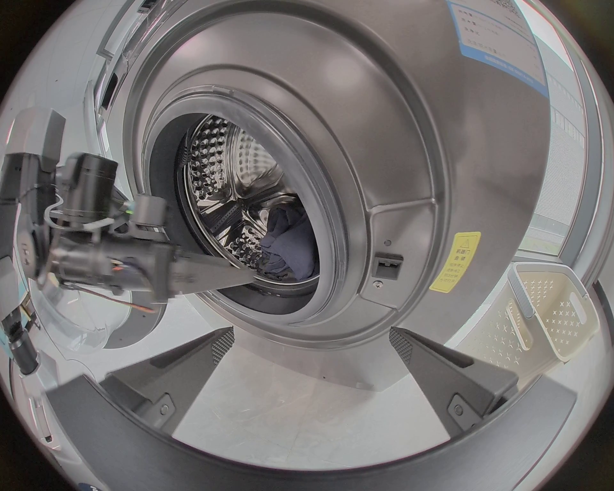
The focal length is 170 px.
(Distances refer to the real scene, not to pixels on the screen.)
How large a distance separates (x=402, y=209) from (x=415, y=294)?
76mm

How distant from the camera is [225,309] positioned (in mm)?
329

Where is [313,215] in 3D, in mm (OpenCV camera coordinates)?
(4, -22, 119)

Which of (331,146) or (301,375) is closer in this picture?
(331,146)

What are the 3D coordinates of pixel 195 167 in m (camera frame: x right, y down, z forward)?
(-0.206, -0.143, 0.250)

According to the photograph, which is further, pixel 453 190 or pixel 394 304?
pixel 394 304

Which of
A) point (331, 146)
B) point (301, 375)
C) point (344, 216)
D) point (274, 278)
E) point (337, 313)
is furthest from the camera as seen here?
point (301, 375)

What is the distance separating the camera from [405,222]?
0.100 m

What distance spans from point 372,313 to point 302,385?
1.377 feet

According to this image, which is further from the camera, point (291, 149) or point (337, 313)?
point (337, 313)

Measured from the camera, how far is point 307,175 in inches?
4.08

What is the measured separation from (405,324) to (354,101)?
0.190 m

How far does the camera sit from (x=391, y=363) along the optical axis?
20.7 centimetres

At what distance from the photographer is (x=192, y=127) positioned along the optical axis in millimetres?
165

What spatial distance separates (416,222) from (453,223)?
0.079 ft

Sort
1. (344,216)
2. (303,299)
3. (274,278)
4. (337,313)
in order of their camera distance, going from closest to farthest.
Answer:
(344,216)
(337,313)
(303,299)
(274,278)

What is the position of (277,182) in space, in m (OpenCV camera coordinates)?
(-0.080, -0.165, 0.416)

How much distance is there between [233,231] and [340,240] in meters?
0.342

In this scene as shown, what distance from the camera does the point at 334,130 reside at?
0.086 m

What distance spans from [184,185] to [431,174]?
13.67 inches

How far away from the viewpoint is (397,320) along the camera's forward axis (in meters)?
0.147

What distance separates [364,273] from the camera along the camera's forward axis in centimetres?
13.7

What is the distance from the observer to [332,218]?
11.6 cm
